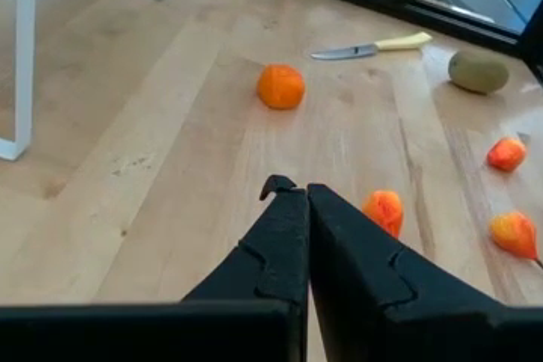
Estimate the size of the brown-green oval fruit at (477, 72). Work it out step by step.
Actual size ≈ 7.0 cm
Edges: (448, 64), (508, 81)
Size in pixels = √((508 - 448)² + (81 - 64)²) = 62 px
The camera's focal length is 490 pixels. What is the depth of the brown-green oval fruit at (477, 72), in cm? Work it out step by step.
Depth = focal length × actual size / size in pixels = 490 × 7.0 / 62 = 55.3 cm
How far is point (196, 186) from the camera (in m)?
0.32
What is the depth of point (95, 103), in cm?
36.4
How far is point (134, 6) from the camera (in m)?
0.52
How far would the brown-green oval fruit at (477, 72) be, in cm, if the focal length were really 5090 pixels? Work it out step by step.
Depth = focal length × actual size / size in pixels = 5090 × 7.0 / 62 = 574.7 cm
